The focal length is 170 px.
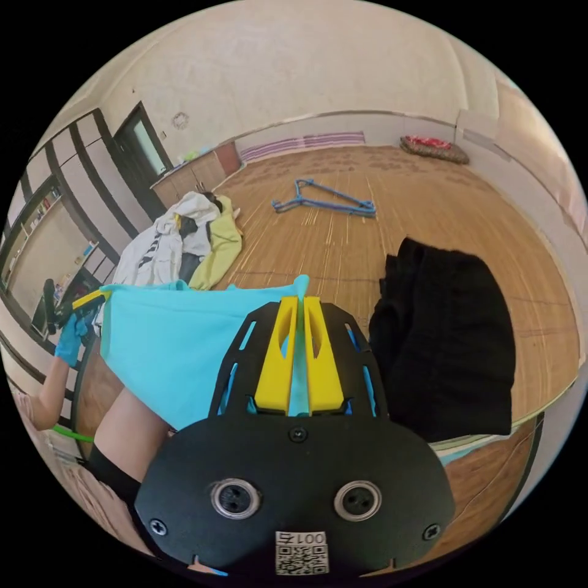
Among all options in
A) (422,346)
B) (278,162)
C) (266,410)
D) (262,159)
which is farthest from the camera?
(262,159)

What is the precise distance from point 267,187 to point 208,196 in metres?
0.42

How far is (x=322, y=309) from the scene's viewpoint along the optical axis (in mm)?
103

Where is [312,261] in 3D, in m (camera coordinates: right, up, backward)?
(0.037, 0.083, -0.373)

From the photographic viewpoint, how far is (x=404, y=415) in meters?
0.14

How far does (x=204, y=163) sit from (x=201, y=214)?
139.0cm

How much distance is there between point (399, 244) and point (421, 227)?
0.12 metres

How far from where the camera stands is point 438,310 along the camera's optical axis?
0.539 feet

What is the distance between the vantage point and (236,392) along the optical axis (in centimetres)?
6.0

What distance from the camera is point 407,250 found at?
0.871 ft

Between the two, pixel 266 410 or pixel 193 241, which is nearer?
pixel 266 410

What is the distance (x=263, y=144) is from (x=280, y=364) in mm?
2023

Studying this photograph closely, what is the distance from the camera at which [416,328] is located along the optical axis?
0.532ft

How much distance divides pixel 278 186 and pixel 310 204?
0.33 metres

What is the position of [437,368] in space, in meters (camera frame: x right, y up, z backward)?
(0.157, -0.077, -0.141)

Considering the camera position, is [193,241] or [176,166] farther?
[176,166]

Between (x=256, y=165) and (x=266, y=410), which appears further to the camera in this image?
(x=256, y=165)

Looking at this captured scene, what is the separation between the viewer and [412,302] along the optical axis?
180 mm

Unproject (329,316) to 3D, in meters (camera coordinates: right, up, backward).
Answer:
(0.020, -0.010, -0.097)

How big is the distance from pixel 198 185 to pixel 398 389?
2.13 metres

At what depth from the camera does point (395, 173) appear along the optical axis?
63.7 centimetres

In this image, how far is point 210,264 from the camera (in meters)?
0.43

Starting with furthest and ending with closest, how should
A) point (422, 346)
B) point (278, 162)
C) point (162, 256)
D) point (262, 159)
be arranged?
1. point (262, 159)
2. point (278, 162)
3. point (162, 256)
4. point (422, 346)
